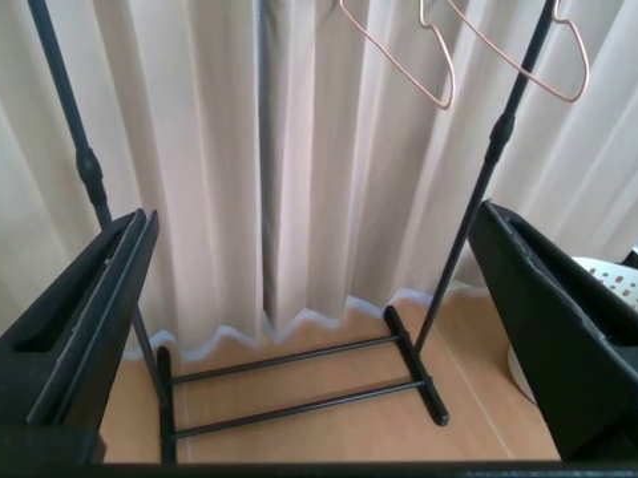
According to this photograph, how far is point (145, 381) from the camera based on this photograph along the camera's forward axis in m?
1.275

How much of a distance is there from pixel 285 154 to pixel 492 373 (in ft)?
3.179

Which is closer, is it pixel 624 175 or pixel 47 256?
pixel 47 256

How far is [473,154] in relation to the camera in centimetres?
117.6

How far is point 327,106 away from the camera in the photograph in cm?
95.0

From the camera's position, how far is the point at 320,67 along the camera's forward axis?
888 millimetres

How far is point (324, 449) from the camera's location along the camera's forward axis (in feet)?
3.874

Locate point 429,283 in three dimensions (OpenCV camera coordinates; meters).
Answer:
(0.376, 0.152, 1.530)

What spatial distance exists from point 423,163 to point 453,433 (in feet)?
2.474

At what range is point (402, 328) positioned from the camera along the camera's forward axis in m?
1.456

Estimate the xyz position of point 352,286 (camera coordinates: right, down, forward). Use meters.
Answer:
(0.111, 0.159, 1.495)

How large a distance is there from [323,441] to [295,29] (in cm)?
102.3

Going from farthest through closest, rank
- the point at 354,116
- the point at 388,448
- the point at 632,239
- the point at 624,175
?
the point at 632,239 > the point at 624,175 > the point at 388,448 > the point at 354,116

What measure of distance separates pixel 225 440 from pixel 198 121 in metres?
0.848

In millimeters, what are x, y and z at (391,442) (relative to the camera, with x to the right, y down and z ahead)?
(196, 559, 1210)

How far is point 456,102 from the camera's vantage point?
43.22 inches

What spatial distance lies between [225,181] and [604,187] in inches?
46.64

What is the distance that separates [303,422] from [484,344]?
0.657 metres

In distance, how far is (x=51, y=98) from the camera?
749mm

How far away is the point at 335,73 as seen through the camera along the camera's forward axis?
35.13 inches

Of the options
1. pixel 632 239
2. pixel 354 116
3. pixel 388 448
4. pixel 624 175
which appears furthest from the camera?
pixel 632 239

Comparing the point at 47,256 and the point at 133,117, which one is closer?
the point at 133,117

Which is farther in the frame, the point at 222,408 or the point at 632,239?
the point at 632,239
